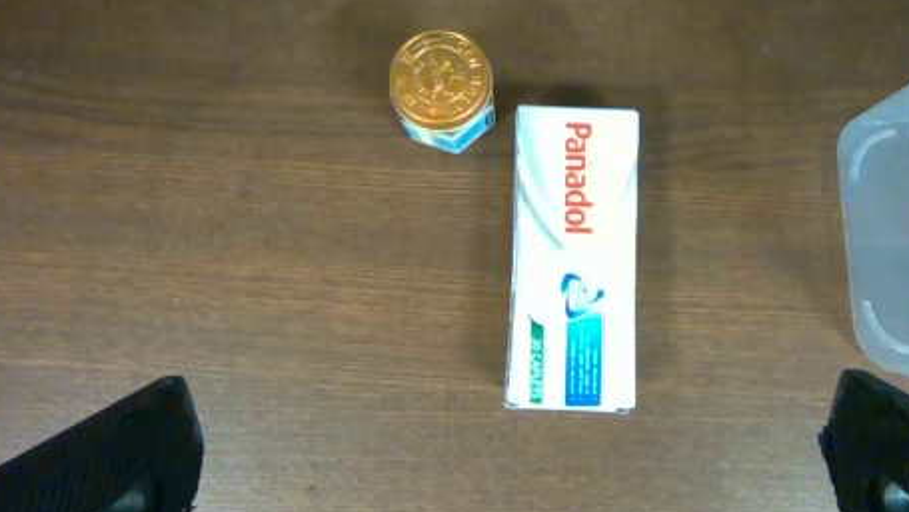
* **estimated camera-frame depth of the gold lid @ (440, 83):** 249 millimetres
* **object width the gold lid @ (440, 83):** 38 millimetres
